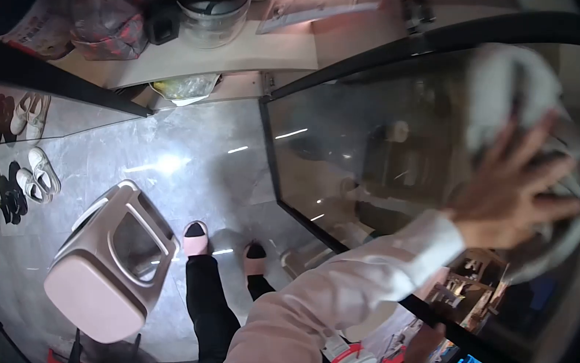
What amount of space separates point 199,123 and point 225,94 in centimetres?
14.8

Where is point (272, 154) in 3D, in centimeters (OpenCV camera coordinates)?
(-6.6, -10.3, 87.3)

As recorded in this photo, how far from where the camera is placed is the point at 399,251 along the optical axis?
0.645 feet

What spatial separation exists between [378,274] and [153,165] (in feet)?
2.602

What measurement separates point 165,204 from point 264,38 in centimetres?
68.5

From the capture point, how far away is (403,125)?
1.694 ft

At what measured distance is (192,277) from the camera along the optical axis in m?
0.741

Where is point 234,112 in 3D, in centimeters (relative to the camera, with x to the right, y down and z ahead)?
(-20.4, -25.5, 79.4)

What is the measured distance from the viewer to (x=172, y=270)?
2.654ft

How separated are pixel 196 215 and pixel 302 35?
72.0 cm

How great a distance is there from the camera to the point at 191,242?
2.549 ft

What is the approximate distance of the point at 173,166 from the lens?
2.471ft

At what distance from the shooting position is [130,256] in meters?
0.716

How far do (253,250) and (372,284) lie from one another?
2.512 ft

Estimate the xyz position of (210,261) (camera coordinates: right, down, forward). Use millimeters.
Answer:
(-296, 309, 785)

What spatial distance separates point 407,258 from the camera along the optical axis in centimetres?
18.7

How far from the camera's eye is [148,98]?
645 mm
